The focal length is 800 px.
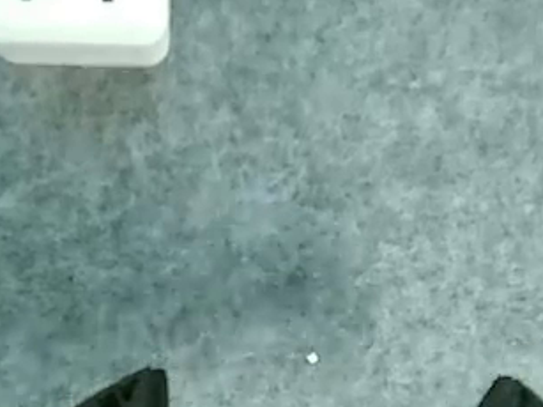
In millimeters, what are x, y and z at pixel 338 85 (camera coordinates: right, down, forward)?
(12, -21, 142)

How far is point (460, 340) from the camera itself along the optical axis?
0.492ft

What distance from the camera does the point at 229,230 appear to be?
0.143 meters

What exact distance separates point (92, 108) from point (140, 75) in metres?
0.010

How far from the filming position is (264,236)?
0.144 meters

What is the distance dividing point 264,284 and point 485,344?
0.142ft

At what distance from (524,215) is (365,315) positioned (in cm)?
3.4

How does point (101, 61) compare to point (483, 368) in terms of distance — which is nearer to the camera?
point (101, 61)

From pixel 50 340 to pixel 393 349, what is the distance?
63 mm

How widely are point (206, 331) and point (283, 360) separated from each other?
15 mm

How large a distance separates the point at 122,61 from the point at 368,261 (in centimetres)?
5.6

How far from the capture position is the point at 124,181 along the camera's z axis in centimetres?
14.0

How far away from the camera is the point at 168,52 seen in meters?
0.138

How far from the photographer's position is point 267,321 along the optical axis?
0.145 meters

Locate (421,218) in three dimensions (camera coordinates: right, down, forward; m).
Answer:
(0.027, 0.003, 0.146)

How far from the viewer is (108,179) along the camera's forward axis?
0.140m

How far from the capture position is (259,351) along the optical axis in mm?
146

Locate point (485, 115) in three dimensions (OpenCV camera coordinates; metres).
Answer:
(0.038, -0.015, 0.146)

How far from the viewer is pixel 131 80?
0.138 metres
